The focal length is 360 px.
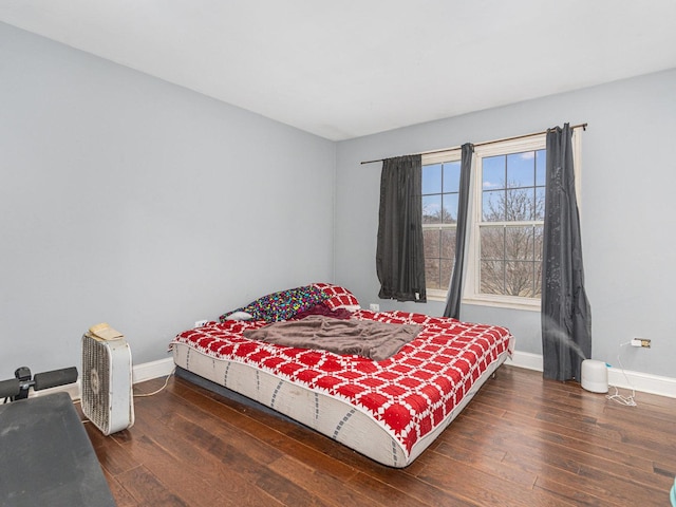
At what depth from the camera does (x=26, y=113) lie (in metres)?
2.39

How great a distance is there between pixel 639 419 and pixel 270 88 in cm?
369

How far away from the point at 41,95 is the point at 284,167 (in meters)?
2.18

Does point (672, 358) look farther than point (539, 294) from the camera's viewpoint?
No

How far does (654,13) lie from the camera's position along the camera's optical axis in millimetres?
2127

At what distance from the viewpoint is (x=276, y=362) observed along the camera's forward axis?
2363 millimetres

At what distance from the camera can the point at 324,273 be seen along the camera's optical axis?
4680 mm

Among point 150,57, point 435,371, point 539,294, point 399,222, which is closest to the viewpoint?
point 435,371

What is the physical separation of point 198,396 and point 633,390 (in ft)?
11.1

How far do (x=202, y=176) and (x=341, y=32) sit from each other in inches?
69.5

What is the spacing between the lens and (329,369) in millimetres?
2238

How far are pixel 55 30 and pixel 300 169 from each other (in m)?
2.44

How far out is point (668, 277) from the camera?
2.82 metres

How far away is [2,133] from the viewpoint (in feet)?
7.56

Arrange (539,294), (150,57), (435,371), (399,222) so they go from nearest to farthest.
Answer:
(435,371) → (150,57) → (539,294) → (399,222)

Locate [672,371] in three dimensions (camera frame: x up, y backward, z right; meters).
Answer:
(-0.90, -2.80, 2.57)

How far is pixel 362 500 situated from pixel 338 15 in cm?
255

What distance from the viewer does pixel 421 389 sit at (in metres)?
1.95

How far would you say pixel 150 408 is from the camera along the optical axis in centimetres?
248

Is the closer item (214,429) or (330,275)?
(214,429)

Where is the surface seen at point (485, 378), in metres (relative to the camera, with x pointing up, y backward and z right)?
(-0.95, -2.77, 1.12)

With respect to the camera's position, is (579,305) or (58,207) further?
(579,305)

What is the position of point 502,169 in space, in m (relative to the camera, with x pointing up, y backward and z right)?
(0.83, -3.62, 1.63)
